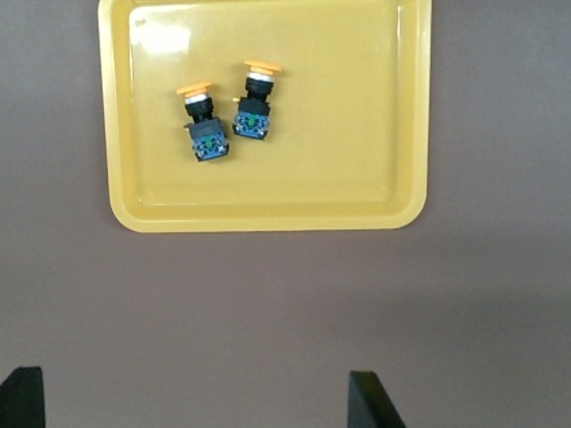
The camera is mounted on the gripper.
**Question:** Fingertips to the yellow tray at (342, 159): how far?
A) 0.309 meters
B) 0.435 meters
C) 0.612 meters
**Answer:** B)

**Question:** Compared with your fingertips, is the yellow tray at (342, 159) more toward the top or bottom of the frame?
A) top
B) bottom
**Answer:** A)

